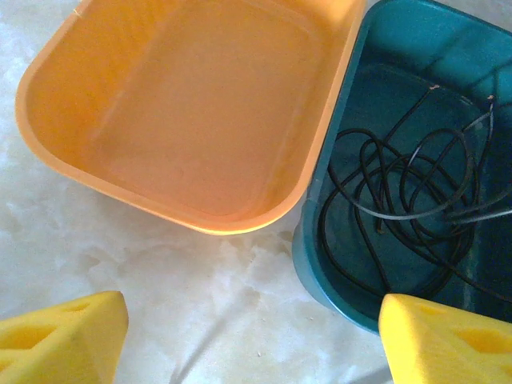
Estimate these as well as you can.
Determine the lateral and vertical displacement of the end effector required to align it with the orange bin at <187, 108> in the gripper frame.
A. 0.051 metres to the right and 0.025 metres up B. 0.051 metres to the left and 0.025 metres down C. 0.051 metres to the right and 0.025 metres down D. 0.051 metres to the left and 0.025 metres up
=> D
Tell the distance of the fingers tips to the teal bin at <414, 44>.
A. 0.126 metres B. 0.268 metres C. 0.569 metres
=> B
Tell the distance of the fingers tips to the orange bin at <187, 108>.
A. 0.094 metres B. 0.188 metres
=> B
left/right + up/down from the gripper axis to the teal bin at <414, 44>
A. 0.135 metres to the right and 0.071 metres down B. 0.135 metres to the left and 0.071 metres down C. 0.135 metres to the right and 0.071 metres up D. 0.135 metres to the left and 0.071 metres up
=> C
